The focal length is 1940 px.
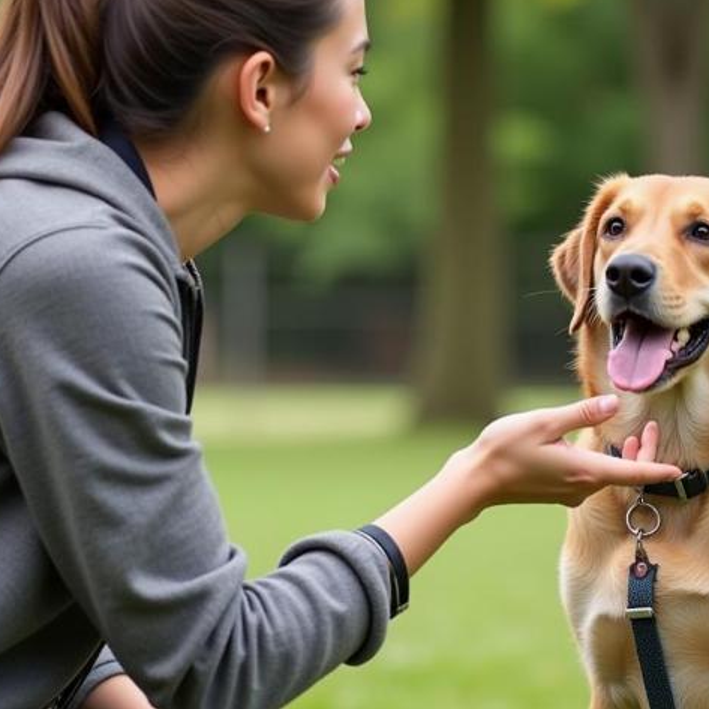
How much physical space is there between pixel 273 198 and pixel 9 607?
35.2 inches

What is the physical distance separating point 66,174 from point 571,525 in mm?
1401

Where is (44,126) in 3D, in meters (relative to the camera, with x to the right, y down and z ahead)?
(-0.50, -0.37, 3.19)

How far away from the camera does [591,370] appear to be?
411 centimetres

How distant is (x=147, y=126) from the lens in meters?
3.23

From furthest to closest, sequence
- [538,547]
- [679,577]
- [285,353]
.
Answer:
[285,353]
[538,547]
[679,577]

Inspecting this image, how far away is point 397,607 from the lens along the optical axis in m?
3.27

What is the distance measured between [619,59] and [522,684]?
38212 millimetres

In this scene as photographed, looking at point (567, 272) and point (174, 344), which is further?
point (567, 272)

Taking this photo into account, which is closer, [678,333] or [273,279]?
[678,333]

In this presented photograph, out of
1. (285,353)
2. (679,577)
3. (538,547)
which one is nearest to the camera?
(679,577)

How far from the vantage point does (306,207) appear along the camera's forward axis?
137 inches

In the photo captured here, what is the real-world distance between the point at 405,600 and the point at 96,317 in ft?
2.48

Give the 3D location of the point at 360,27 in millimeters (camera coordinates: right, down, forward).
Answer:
(11, -566, 3394)

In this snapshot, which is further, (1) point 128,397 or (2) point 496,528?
(2) point 496,528

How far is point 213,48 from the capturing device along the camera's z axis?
125 inches

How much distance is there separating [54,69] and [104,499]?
29.1 inches

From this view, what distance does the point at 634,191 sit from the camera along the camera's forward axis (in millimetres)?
4113

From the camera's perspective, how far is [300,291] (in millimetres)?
36389

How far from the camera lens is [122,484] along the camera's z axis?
2.93 metres

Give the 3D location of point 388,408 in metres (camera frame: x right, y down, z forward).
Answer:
(0.58, 0.90, 32.45)

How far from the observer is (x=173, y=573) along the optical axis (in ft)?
9.76

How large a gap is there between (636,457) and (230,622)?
42.8 inches
